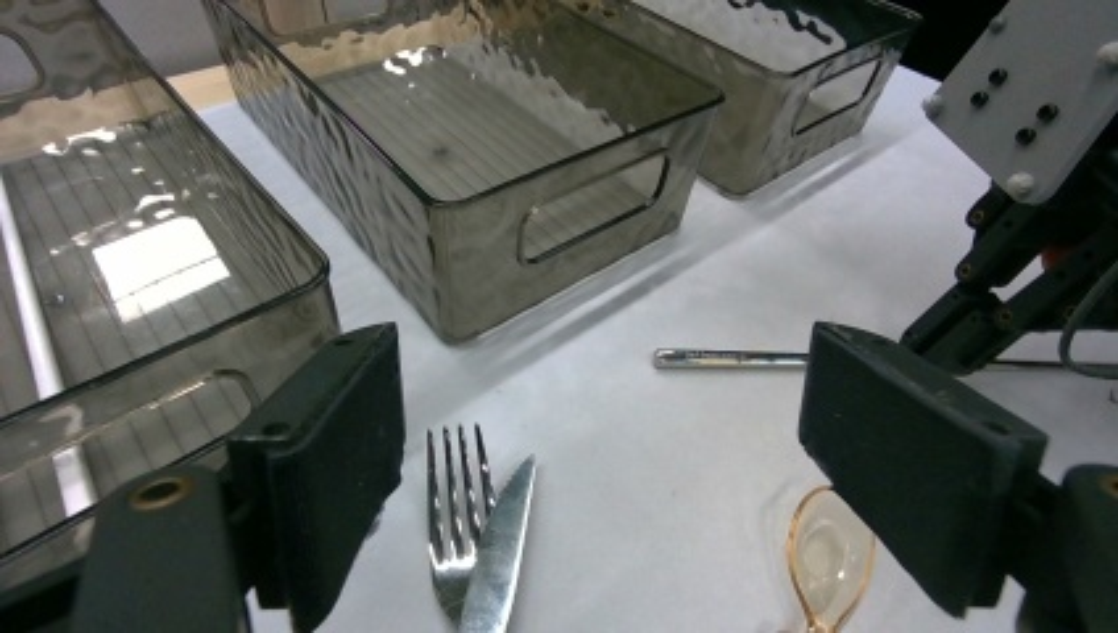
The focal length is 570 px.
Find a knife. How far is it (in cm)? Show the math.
Location: (504, 555)
Opposite edges: (481, 540), (524, 551)
Apparent size = sqrt((524 - 481)^2 + (551 - 540)^2) = 44 px
Actual size: about 1.5 cm
Depth = focal length * actual size / apparent size = 570 * 1.5 / 44 = 19.4 cm
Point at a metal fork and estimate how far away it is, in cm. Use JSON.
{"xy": [454, 507], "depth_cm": 19.5}
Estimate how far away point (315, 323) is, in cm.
16.9
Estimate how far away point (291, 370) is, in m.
0.18
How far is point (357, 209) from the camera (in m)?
0.26
